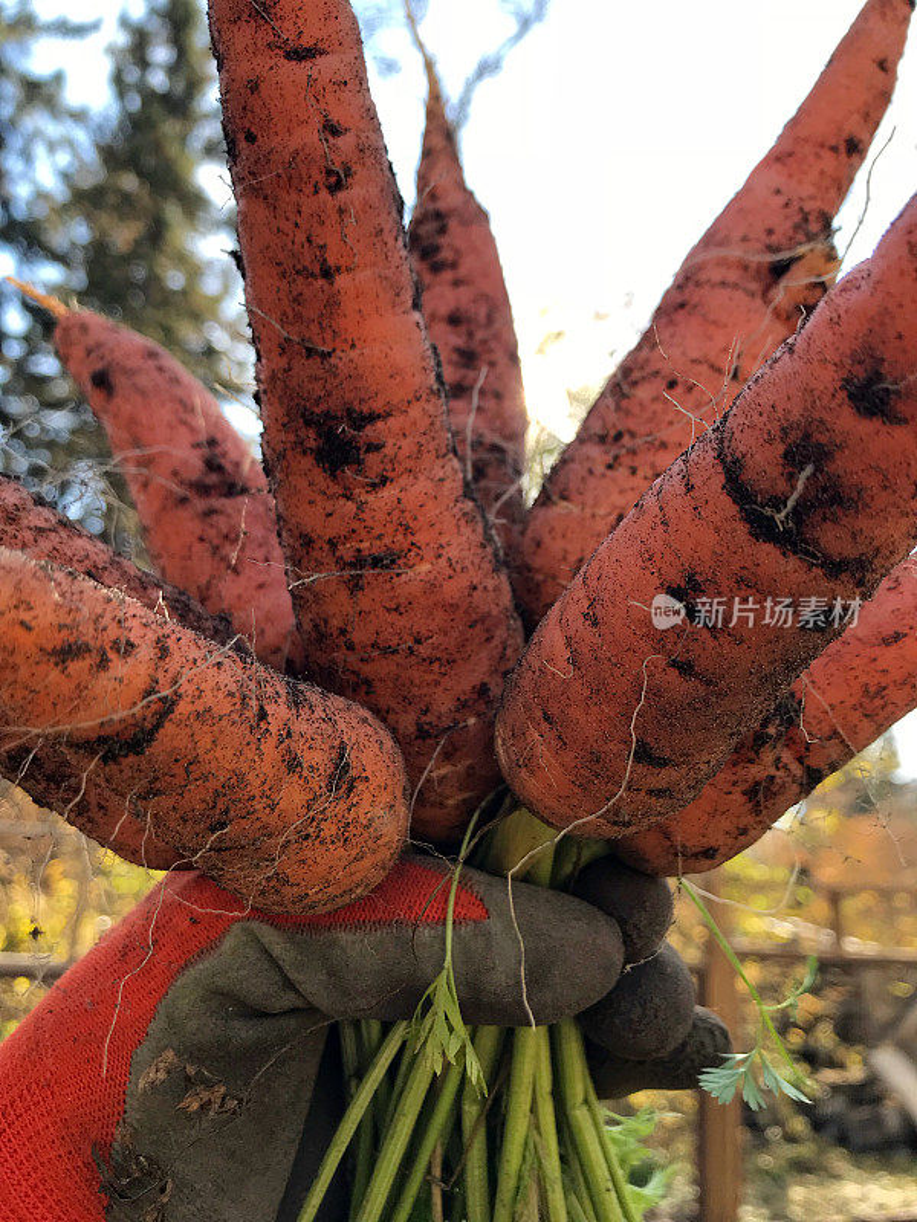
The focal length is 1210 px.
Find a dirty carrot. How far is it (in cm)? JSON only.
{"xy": [468, 321], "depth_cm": 36.9}
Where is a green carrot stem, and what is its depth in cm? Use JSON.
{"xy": [742, 975], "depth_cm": 29.0}
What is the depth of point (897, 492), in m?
0.218
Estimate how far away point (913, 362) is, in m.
0.210
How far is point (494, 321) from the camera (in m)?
0.371
